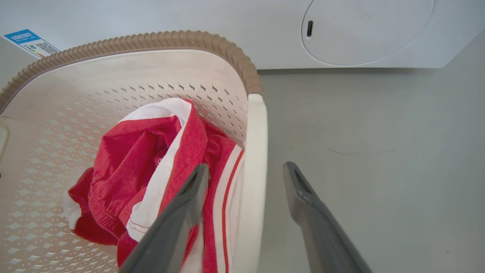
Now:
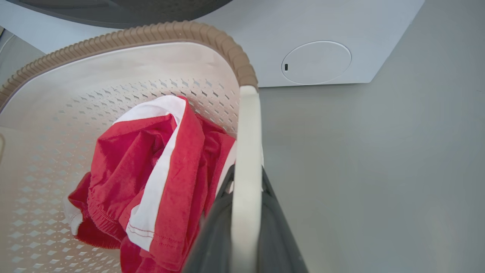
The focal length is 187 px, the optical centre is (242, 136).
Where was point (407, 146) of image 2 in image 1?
[401, 158]
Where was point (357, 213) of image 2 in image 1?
[350, 221]
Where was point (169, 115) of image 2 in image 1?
[174, 117]
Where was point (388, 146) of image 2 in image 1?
[382, 157]
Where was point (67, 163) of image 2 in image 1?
[68, 158]
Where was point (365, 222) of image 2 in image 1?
[357, 229]
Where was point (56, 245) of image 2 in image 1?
[52, 238]
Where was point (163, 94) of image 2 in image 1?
[169, 96]
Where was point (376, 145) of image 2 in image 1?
[371, 155]
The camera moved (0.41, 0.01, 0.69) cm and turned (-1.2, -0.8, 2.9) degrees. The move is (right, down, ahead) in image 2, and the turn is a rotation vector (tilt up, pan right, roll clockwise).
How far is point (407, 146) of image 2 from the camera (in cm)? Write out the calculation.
Match in image 1: (401, 158)
Lens distortion: small
Corrected for the turn = (401, 158) rotated by (1.2, 0.8, -2.9) degrees = (406, 146)
Parallax in x = 406 - 407 = -1 px, too small to triangulate
Estimated depth ≈ 22.0 cm
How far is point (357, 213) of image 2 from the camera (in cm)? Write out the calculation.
Match in image 1: (350, 221)
Lens distortion: small
Corrected for the turn = (350, 221) rotated by (1.2, 0.8, -2.9) degrees = (357, 211)
Parallax in y = 211 - 213 = -2 px, too small to triangulate
Estimated depth ≈ 21.4 cm
